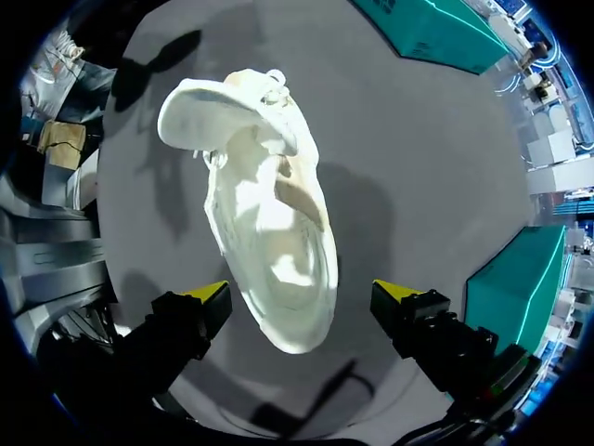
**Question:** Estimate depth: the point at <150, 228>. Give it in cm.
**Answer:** 22.3 cm

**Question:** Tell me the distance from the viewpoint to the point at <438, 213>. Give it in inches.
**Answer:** 9.1 in

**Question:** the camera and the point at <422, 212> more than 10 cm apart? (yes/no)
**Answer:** Yes

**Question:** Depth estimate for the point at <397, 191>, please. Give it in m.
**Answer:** 0.232 m

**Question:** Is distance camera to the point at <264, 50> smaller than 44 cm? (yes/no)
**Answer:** Yes

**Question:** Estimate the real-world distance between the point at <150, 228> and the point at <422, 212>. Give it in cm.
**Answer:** 38.2 cm

